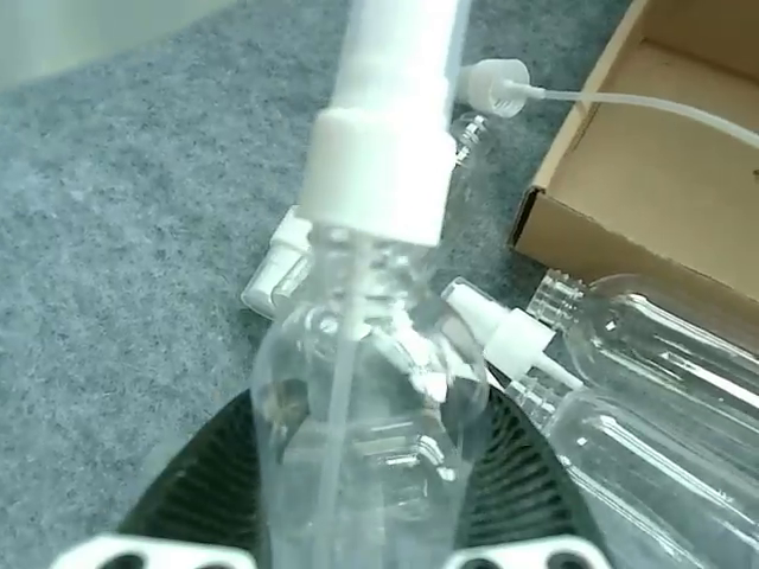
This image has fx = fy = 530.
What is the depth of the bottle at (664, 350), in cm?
17.7
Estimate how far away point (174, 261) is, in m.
0.216
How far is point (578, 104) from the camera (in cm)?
19.9
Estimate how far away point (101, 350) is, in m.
0.199
